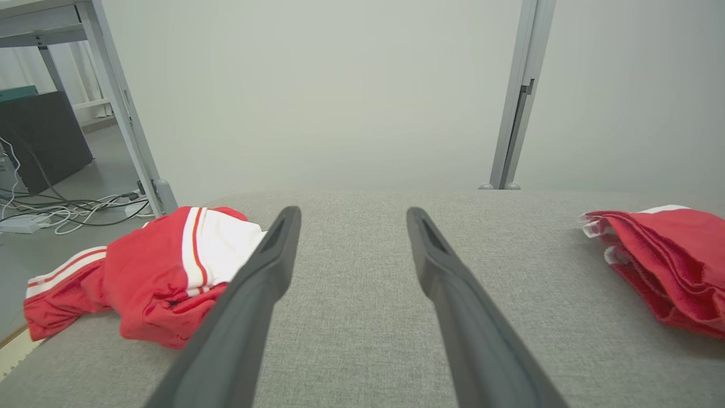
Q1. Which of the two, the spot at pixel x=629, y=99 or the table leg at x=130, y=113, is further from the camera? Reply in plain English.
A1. Between the spot at pixel x=629, y=99 and the table leg at x=130, y=113, the greater distance from the camera belongs to the table leg at x=130, y=113.

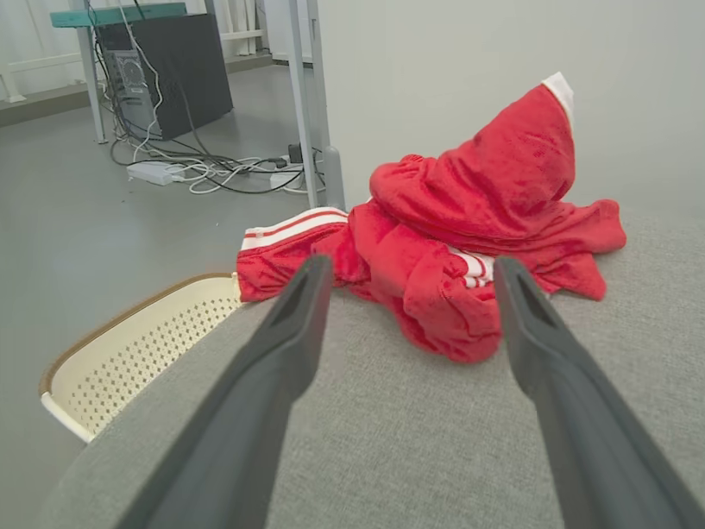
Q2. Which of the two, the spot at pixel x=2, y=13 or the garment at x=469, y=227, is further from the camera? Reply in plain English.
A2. Between the spot at pixel x=2, y=13 and the garment at x=469, y=227, the greater distance from the camera belongs to the spot at pixel x=2, y=13.

